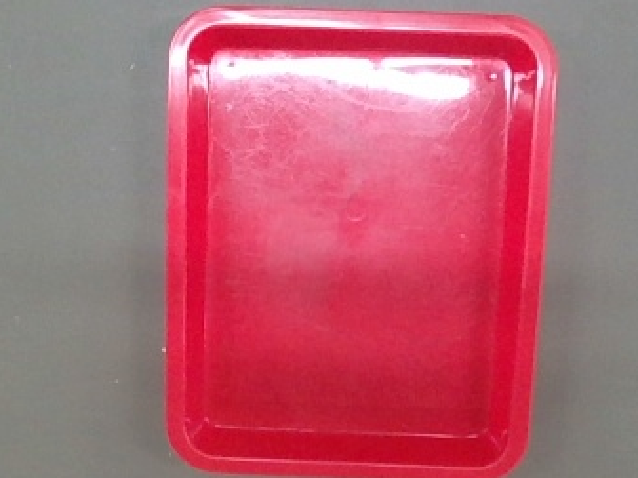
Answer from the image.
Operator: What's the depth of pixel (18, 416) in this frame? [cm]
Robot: 57.1 centimetres
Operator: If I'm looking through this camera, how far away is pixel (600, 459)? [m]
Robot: 0.565 metres
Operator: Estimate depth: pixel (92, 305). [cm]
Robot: 55.8 centimetres
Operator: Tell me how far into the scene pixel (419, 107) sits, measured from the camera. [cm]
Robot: 53.0 centimetres
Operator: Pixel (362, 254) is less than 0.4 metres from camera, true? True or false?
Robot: False
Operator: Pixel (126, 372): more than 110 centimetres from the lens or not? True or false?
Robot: False
